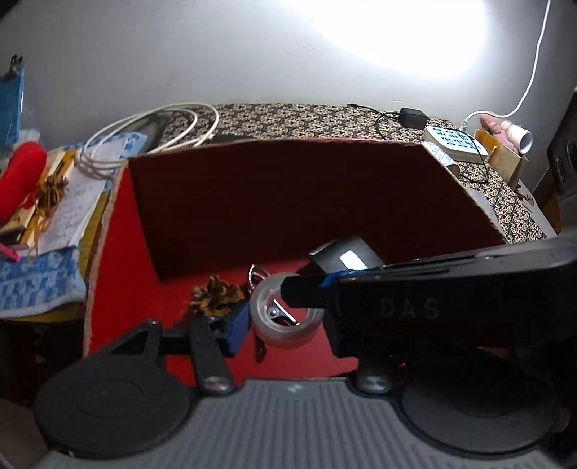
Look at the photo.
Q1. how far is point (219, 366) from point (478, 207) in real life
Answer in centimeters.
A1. 22.3 centimeters.

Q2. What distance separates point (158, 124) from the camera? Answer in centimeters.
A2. 50.7 centimeters.

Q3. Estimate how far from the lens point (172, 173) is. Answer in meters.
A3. 0.196 meters.

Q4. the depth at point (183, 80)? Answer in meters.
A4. 0.458 meters.

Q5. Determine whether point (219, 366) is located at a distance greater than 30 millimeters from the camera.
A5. Yep.

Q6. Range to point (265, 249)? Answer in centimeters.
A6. 27.3 centimeters.

